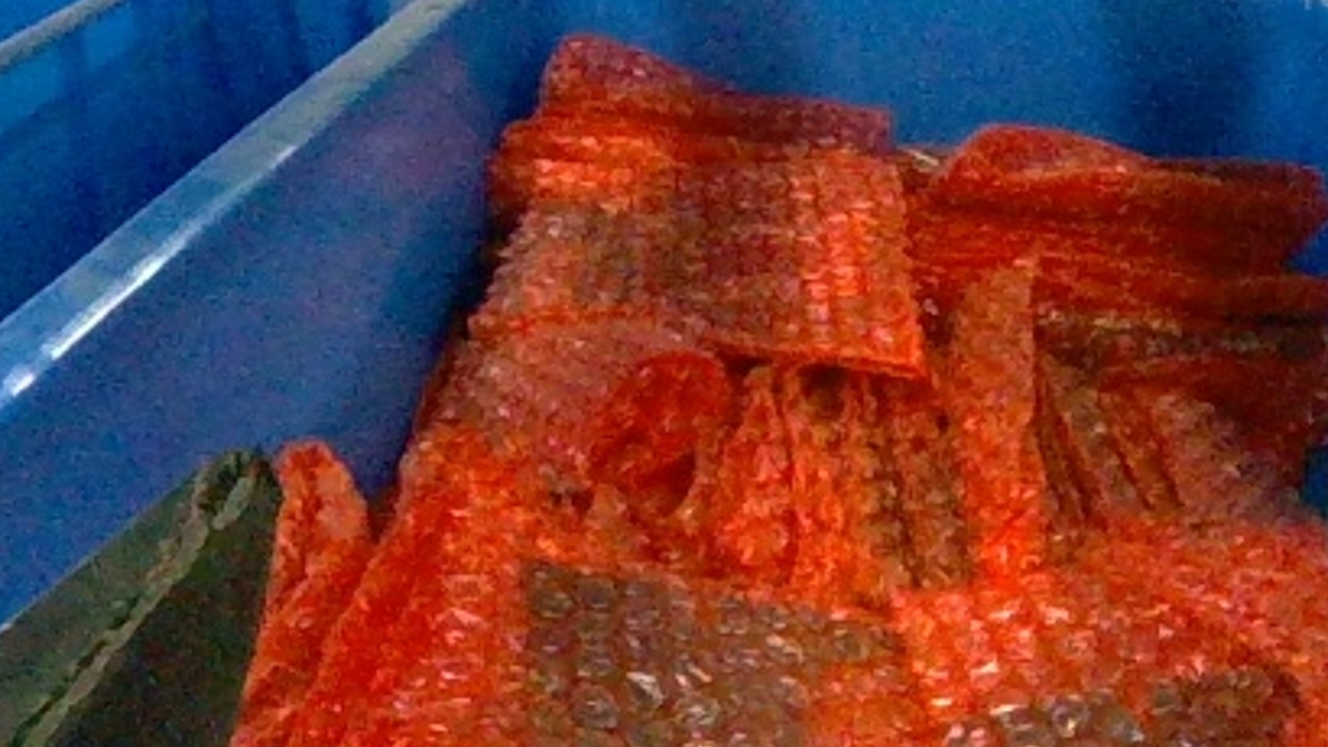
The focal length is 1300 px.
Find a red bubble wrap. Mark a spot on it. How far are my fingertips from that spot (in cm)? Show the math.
Where the fingertips would meet: pixel (787, 503), depth ≈ 10.1 cm
Red bubble wrap: pixel (758, 261), depth ≈ 43.8 cm
Ahead = object depth − fingertip depth = 43.8 − 10.1 = 33.7 cm
Right of the fingertips ≈ 2.0 cm
Down from the fingertips ≈ -0.5 cm
Total distance = √(ahead² + right² + down²) = √(33.7² + 2.0² + (-0.5)²) = 33.8 cm
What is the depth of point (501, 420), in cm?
38.3
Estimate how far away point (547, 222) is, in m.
0.479
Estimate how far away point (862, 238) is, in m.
0.442
